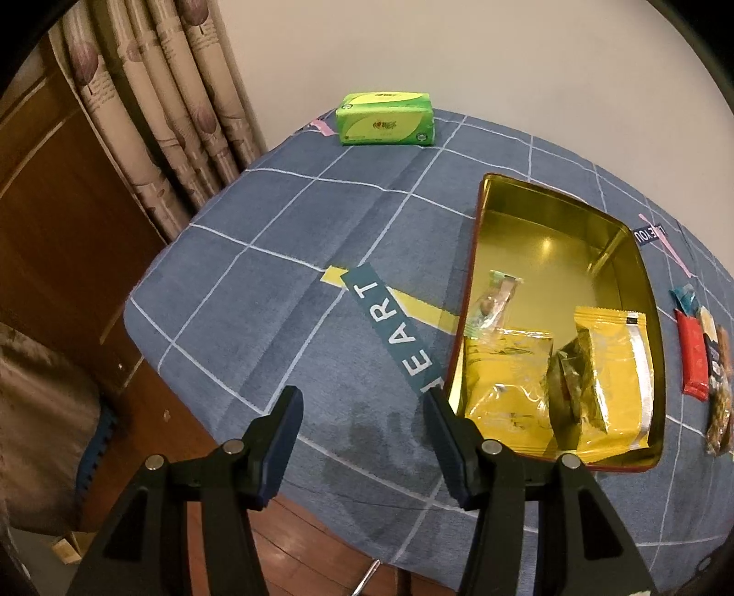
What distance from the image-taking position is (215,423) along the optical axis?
18.5 centimetres

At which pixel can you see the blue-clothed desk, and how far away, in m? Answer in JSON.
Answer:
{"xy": [285, 257], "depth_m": 0.256}

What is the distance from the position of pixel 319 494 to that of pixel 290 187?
0.325 metres

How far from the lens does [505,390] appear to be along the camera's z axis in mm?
157

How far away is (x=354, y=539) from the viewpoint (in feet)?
0.464

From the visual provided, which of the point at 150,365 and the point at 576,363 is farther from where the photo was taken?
the point at 150,365

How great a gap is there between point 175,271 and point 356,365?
0.779 ft

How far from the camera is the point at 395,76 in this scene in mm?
398

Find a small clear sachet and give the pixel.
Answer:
(498,298)

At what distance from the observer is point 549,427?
0.142m

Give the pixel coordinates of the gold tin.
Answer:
[636, 275]

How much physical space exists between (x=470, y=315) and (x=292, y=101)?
69.9 centimetres

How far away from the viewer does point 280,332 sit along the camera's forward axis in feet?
0.708

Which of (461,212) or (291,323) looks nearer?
(291,323)

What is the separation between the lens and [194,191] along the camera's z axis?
621 millimetres

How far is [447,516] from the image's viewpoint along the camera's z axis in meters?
0.140

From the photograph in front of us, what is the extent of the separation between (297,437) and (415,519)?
0.313 ft

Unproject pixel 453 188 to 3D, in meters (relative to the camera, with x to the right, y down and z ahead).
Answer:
(0.103, -0.145, 0.283)

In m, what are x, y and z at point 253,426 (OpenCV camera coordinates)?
(-0.037, 0.037, 0.085)

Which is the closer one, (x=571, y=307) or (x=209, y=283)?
(x=571, y=307)
